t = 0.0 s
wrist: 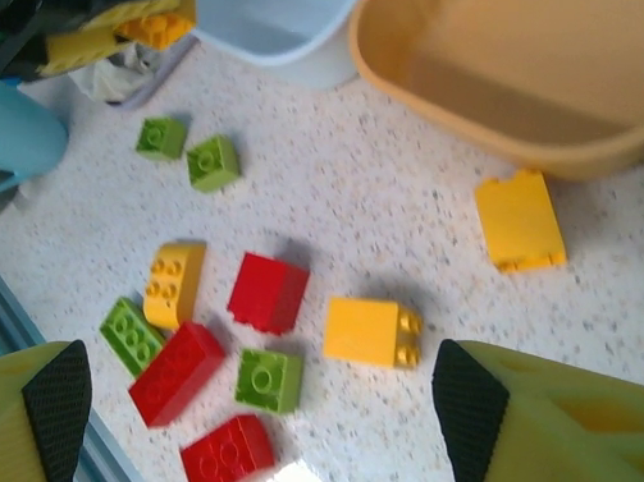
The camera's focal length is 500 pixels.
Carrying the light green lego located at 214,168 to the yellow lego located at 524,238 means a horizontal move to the right in the frame.
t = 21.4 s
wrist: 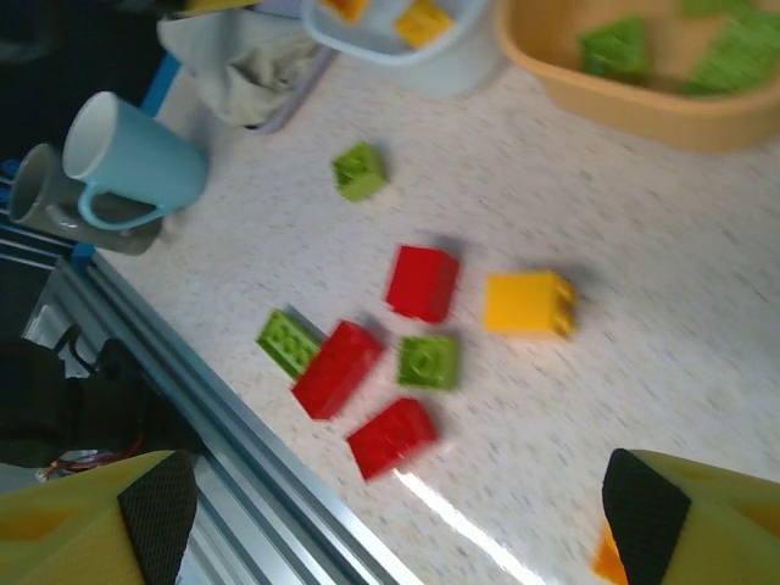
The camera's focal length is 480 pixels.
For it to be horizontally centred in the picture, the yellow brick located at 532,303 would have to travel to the left.
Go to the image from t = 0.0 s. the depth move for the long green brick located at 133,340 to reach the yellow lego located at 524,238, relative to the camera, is closer
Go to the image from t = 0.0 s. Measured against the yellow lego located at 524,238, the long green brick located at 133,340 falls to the left in the image.
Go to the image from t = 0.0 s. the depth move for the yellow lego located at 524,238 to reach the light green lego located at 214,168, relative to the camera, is farther
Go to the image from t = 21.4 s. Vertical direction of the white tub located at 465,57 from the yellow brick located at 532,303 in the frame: up
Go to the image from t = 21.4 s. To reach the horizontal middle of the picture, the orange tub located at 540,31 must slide left.
